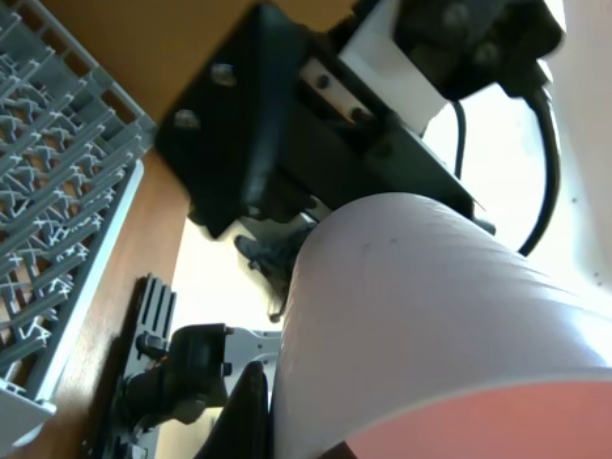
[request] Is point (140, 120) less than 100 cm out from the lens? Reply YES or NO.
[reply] YES
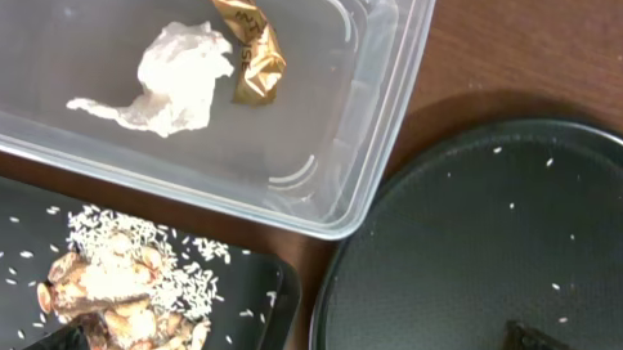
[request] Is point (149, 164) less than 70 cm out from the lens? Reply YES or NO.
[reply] YES
